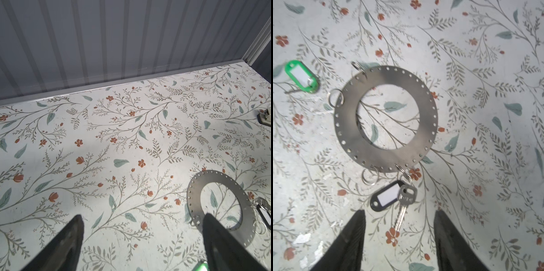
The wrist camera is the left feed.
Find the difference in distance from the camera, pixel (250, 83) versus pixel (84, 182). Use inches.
9.9

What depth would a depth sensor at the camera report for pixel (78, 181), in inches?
11.5

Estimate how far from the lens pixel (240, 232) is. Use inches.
10.8

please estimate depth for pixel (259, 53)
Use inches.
24.9

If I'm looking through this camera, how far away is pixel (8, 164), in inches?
11.7

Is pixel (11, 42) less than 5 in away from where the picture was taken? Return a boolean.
false

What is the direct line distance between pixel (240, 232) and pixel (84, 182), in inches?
12.0

